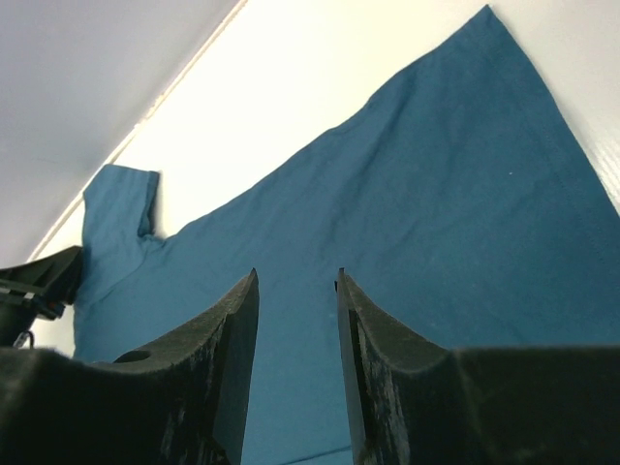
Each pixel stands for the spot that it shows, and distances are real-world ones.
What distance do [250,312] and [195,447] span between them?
0.189ft

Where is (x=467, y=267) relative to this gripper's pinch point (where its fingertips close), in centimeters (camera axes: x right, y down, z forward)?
(11.6, 0.4, 11.9)

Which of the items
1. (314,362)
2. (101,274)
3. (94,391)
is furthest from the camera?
(101,274)

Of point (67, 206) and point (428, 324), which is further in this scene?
point (67, 206)

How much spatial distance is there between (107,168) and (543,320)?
54.3 cm

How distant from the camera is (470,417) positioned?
0.034 meters

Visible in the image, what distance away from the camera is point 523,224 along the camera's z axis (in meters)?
0.249

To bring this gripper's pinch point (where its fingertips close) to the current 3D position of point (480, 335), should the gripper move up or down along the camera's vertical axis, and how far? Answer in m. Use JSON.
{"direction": "down", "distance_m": 0.051}

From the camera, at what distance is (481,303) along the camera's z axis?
26.3cm

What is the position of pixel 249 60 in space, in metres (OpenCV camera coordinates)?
(-0.065, -0.178, 0.387)

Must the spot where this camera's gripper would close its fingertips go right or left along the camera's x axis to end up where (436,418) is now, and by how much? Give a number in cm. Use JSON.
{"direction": "right", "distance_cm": 2.0}

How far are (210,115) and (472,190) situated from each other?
11.33 inches

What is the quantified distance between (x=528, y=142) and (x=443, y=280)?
0.109m

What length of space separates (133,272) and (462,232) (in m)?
0.407

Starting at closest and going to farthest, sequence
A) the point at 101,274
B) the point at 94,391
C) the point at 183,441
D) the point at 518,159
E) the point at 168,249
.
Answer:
the point at 94,391 → the point at 183,441 → the point at 518,159 → the point at 168,249 → the point at 101,274

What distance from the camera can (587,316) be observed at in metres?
0.229

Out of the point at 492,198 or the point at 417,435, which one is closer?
the point at 417,435

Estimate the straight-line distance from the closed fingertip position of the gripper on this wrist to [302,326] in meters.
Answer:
0.206

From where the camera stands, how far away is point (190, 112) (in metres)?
0.436

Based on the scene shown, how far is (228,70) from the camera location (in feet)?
1.324

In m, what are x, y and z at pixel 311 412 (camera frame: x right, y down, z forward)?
(-0.001, 0.159, 0.338)

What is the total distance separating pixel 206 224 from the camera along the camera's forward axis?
16.29 inches

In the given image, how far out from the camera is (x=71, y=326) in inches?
23.27

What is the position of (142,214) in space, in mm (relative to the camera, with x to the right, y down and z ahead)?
(-209, -25, 467)

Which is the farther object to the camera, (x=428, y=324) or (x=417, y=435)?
(x=428, y=324)

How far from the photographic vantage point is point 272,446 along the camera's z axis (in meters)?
0.362

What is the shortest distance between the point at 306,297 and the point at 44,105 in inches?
14.20
